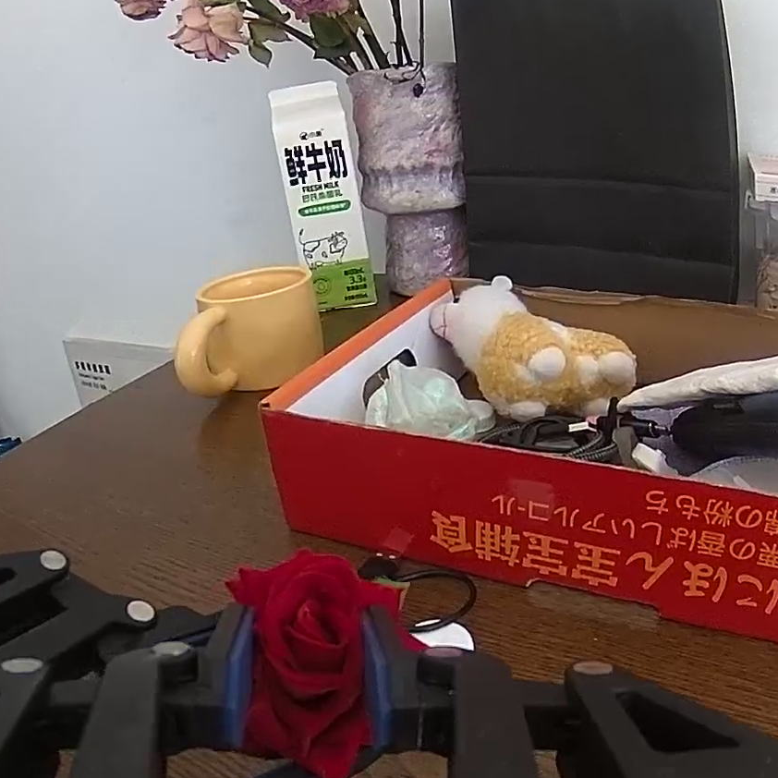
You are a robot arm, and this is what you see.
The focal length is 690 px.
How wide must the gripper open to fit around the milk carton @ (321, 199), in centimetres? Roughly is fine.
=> 7
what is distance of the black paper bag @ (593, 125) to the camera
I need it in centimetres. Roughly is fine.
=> 50
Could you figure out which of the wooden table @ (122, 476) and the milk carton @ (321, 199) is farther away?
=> milk carton
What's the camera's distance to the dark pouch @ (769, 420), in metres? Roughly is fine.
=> 0.24
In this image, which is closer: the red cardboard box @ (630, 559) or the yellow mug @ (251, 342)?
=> red cardboard box
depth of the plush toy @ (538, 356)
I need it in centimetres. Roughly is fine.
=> 37
